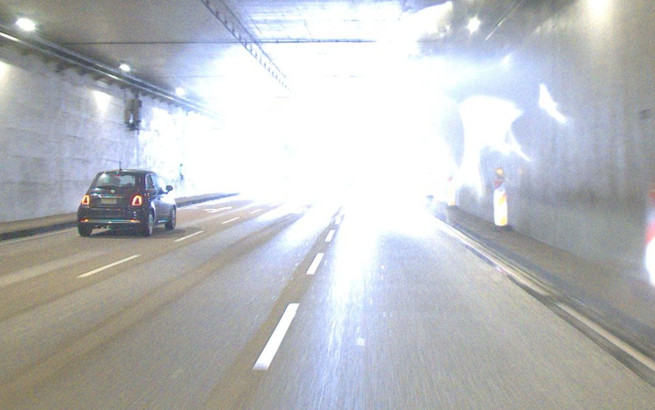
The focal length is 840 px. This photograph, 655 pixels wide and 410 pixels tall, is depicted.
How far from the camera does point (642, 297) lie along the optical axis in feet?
28.5

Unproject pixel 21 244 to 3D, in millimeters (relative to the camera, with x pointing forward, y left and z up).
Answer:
(18086, 6360, -777)

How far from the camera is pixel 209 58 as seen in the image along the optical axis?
92.6ft

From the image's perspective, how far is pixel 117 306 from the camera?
31.8ft

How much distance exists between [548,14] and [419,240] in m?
5.19

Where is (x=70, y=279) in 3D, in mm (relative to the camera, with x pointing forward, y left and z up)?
(12267, 3637, -998)

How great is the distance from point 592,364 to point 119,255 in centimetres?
1049

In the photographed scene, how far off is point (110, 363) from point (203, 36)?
18.0 metres

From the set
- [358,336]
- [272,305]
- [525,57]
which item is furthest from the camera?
[525,57]

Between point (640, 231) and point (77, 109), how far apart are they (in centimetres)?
2003

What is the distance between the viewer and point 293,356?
22.8 feet

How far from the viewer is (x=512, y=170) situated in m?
20.6

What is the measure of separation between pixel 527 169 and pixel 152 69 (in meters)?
16.8

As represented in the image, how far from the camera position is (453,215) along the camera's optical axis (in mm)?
25419

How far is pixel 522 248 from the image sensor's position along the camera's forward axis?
1439 cm

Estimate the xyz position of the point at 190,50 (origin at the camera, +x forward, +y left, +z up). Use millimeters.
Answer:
(26439, 4267, 4581)

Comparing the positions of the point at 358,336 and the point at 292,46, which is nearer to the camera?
the point at 358,336

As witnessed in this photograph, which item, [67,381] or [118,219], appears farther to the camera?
[118,219]

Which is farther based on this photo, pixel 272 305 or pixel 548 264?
pixel 548 264

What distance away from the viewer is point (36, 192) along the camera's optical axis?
76.5ft

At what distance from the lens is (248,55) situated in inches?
1098

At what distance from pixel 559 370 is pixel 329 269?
21.8ft

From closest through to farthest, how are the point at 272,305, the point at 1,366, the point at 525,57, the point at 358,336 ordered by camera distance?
1. the point at 1,366
2. the point at 358,336
3. the point at 272,305
4. the point at 525,57
